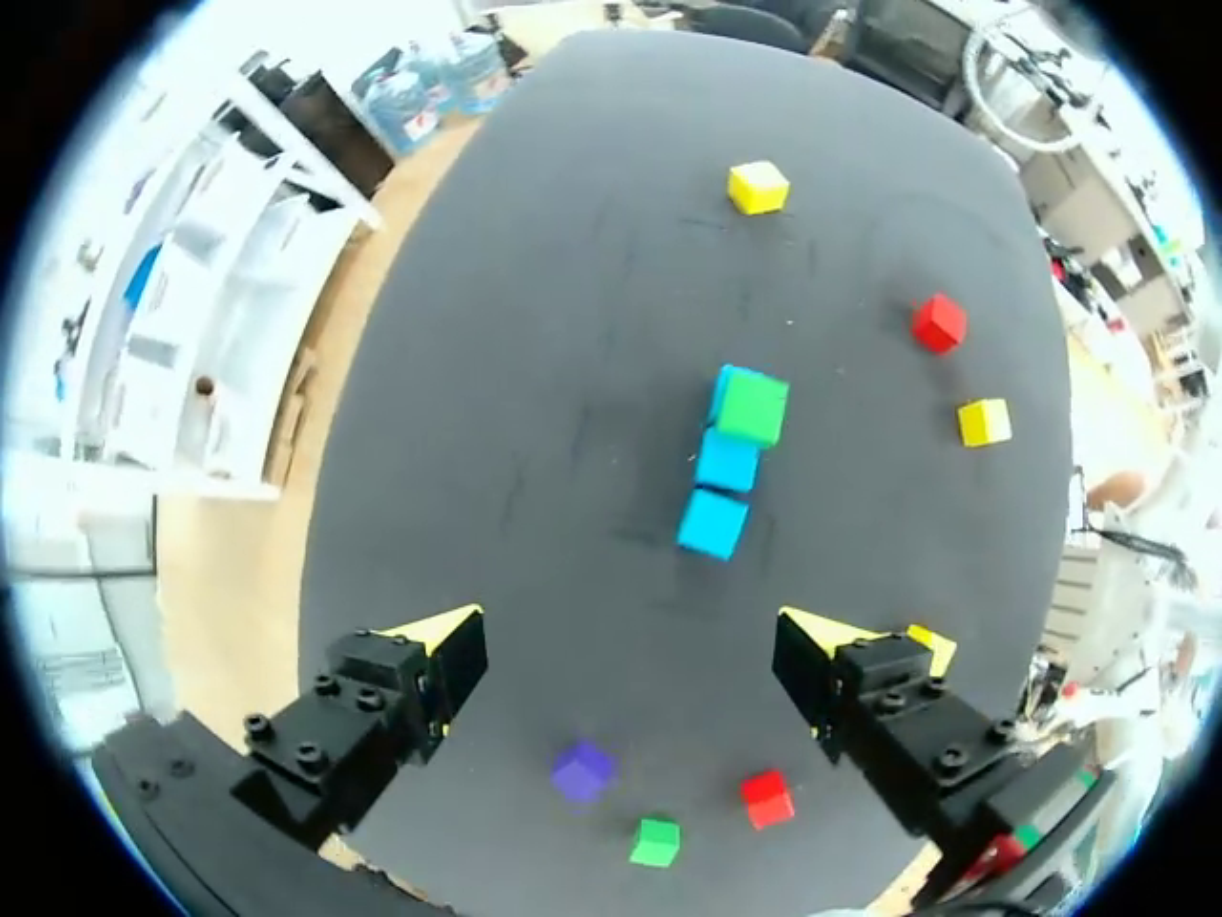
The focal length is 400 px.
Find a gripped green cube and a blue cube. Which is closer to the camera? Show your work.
Gripped green cube: at (753, 402), depth ≈ 18.6 cm
Blue cube: at (715, 520), depth ≈ 21.2 cm
Comparison: 18.6 < 21.2
Closer: gripped green cube
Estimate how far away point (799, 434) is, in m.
0.241
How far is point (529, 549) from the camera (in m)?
0.249
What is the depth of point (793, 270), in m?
0.252
